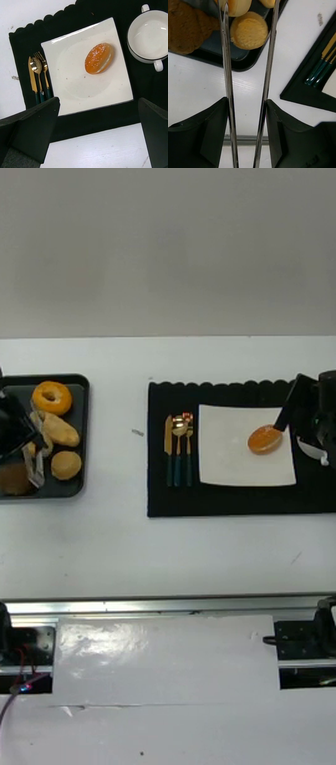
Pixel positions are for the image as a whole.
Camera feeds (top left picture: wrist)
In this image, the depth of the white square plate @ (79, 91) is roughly 367 millimetres.
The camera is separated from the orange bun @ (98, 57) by 313 millimetres.
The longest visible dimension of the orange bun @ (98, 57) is 85 millimetres.
